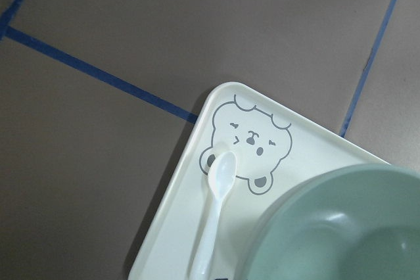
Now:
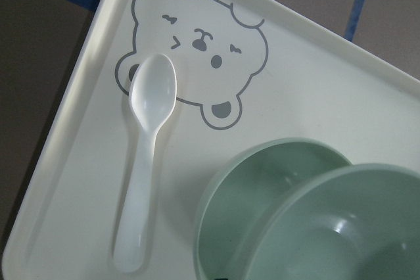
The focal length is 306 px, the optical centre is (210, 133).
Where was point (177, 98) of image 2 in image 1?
[235, 176]
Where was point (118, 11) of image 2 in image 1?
[204, 122]
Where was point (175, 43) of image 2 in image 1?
[236, 140]
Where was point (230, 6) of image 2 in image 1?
[271, 115]
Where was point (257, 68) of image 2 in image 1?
[284, 154]
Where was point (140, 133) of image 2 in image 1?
[213, 200]
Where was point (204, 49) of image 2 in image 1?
[253, 143]
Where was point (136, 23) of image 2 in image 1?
[214, 128]
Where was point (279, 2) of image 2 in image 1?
[301, 114]
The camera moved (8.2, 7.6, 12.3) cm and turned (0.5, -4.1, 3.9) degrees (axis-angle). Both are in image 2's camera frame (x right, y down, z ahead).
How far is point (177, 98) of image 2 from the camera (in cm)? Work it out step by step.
Same point in image 1: (235, 176)
Lens distortion: small
Corrected for the turn = (235, 176) rotated by (-0.5, 4.1, -3.9) degrees = (260, 177)
Disparity in x = 260 - 177 = 83 px
Pixels from centre = 260 - 210 = 50 px
Depth = (focal length × move right - pixels from centre × move ahead) / disparity = (306 × 8.2 - 50 × 12.3) / 83 = (2509.2 - 615) / 83 = 1894.2 / 83 = 22.8 cm
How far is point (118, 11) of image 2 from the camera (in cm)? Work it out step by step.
Same point in image 1: (204, 122)
Lens distortion: small
Corrected for the turn = (204, 122) rotated by (-0.5, 4.1, -3.9) degrees = (225, 124)
Disparity in y = 124 - 11 = 113 px
Pixels from centre = 124 - 133 = -9 px
Depth = (focal length × move down - pixels from centre × move ahead) / disparity = (306 × 7.6 - (-9) × 12.3) / 113 = (2325.6 - (-110.7)) / 113 = 2436.3 / 113 = 21.6 cm
